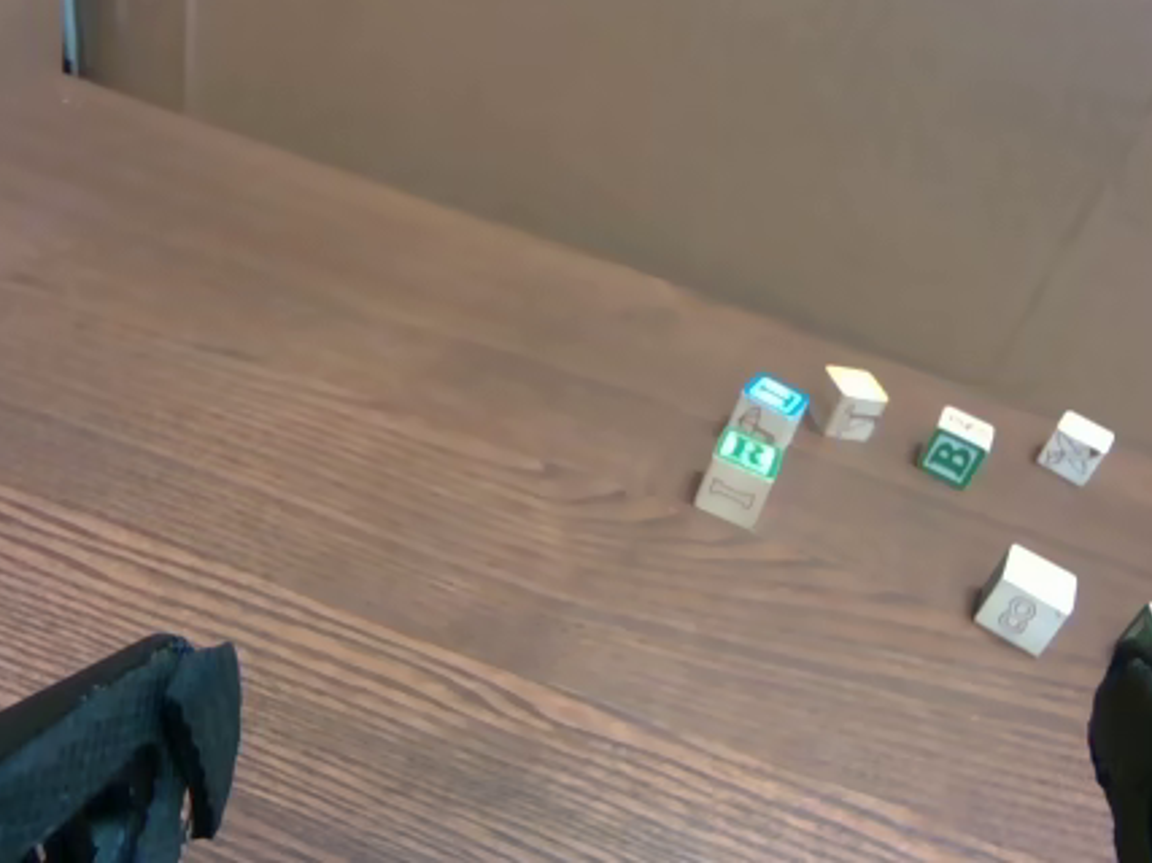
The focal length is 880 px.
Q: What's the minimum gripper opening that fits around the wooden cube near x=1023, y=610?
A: ~3.4 cm
